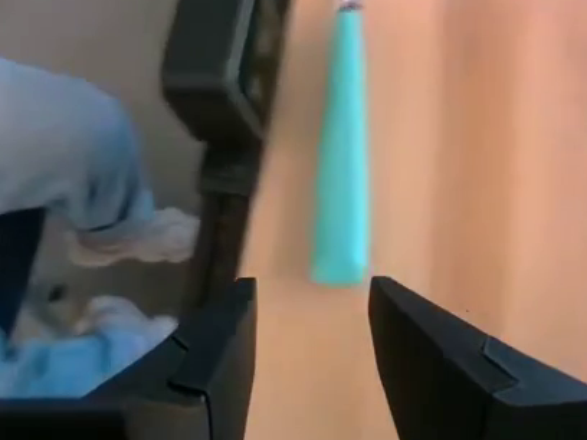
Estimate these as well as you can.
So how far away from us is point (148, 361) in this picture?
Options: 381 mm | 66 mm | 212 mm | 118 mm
66 mm

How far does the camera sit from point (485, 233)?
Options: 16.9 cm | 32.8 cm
16.9 cm

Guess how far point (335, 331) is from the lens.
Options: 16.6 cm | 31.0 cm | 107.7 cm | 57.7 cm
16.6 cm

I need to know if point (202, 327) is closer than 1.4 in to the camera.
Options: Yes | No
No

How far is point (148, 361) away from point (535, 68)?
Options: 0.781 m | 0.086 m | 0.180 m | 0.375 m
0.180 m

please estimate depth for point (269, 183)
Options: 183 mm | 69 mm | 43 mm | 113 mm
183 mm

